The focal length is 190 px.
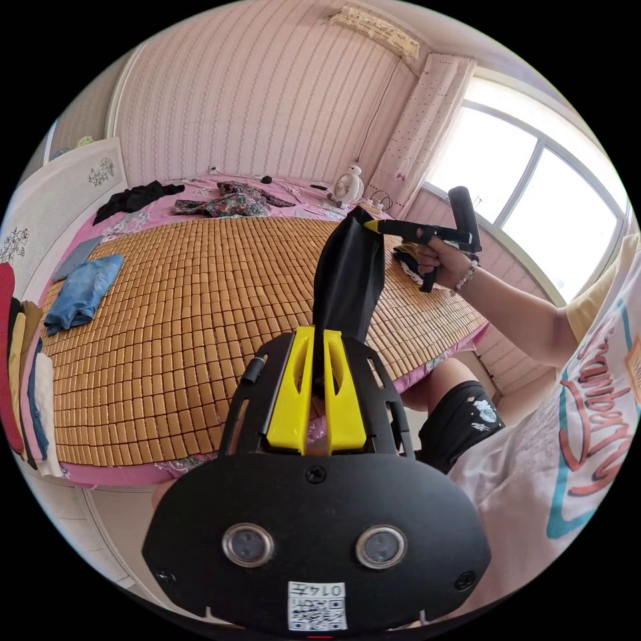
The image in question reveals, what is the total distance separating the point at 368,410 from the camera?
7.1 cm

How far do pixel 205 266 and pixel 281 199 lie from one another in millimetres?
831

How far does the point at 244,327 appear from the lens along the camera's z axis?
0.40 metres

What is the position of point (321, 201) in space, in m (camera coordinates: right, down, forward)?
(-0.019, -0.890, 1.178)

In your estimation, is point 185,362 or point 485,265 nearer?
point 185,362

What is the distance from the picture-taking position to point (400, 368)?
45.1 centimetres

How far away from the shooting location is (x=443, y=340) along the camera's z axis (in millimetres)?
582

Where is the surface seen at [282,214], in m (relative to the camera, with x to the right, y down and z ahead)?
(-0.215, -0.575, 0.859)

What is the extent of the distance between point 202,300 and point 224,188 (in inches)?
33.28

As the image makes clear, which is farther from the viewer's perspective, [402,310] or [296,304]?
[402,310]

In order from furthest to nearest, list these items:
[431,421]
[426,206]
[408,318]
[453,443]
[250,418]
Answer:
[426,206]
[408,318]
[431,421]
[453,443]
[250,418]

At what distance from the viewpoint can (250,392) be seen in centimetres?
7.5

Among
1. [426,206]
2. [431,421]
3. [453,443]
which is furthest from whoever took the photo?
[426,206]

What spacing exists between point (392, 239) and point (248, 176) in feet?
4.51

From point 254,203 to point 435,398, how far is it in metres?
1.09

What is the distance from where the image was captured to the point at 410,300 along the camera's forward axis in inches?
26.15

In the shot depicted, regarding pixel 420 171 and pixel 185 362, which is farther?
pixel 420 171

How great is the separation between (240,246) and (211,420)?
1.841ft

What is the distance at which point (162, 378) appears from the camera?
0.27 meters

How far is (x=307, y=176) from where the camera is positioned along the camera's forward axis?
1.66 meters

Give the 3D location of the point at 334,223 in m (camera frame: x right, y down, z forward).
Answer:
(0.055, -0.560, 0.943)

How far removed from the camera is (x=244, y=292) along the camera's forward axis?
0.46 meters

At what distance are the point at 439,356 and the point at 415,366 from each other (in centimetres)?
14.6
